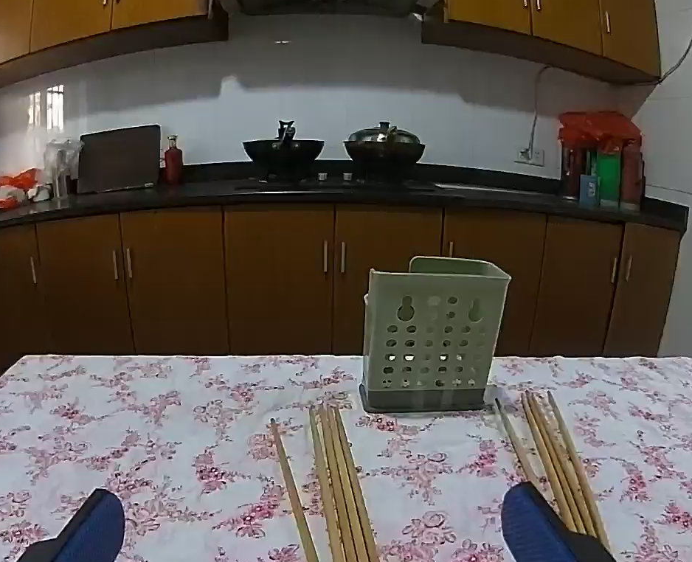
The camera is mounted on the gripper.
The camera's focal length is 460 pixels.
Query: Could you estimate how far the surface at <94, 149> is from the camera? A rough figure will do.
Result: 1.9 m.
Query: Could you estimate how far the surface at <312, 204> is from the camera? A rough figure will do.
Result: 1.5 m.
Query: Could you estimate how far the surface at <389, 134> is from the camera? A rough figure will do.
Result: 1.7 m.
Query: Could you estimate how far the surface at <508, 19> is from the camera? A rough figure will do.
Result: 1.6 m.
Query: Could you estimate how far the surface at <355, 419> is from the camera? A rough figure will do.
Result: 0.4 m.
